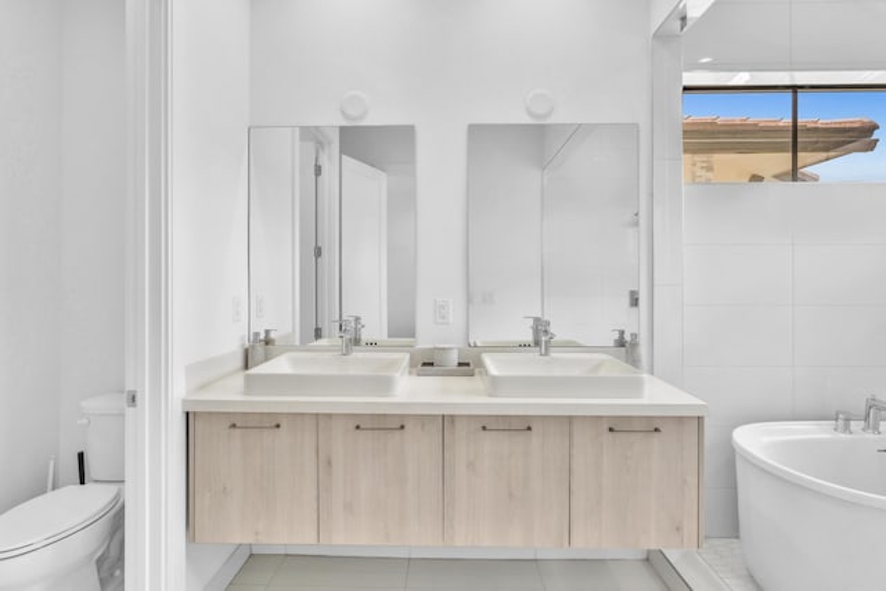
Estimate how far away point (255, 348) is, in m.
2.29
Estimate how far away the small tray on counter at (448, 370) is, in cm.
218.8
